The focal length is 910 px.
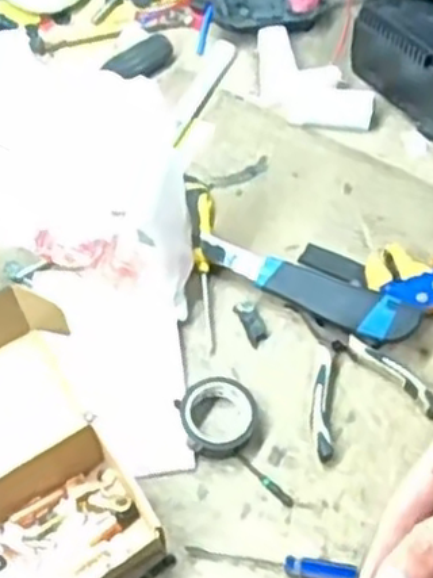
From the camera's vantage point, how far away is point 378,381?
733 mm

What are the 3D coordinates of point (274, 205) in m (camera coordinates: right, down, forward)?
(0.052, -0.076, 0.830)

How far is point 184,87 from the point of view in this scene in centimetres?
90.1

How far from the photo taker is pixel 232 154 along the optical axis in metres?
0.853

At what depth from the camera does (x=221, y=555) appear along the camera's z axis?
26.37 inches

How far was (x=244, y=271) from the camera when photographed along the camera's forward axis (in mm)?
777

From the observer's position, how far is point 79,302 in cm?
79.4

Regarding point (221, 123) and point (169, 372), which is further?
point (221, 123)

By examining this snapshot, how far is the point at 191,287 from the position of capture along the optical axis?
0.779m

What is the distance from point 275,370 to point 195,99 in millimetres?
298

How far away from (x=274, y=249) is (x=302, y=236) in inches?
1.12

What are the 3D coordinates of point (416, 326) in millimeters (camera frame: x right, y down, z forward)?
(159, 30, 727)

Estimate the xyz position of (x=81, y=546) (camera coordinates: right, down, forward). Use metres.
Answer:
(-0.101, 0.193, 0.673)

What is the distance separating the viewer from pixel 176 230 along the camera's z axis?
2.516ft

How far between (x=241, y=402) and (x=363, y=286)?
0.147 meters

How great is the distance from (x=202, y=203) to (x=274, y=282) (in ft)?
0.359

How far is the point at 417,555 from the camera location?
1.189 feet

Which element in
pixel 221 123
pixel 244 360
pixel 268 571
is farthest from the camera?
pixel 221 123

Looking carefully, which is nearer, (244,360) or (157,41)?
(244,360)

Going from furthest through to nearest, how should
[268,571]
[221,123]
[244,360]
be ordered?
1. [221,123]
2. [244,360]
3. [268,571]

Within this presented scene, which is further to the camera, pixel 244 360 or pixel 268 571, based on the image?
pixel 244 360

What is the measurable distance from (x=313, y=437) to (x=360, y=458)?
39 millimetres

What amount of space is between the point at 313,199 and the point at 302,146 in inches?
2.29
